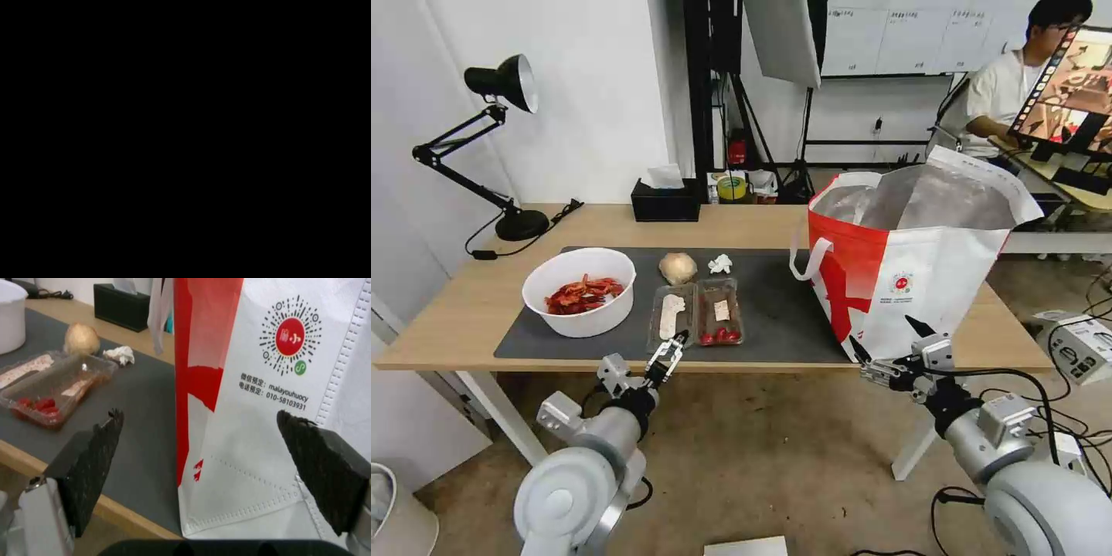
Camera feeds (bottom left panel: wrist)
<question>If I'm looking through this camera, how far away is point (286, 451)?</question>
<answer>0.171 metres</answer>
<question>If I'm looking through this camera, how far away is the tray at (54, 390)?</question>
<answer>0.352 metres</answer>
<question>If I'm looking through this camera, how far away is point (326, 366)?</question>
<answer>0.150 metres</answer>
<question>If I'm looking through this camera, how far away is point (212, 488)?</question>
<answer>0.202 metres</answer>
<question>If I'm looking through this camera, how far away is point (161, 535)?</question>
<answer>0.235 metres</answer>
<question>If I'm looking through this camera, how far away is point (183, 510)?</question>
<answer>0.235 metres</answer>
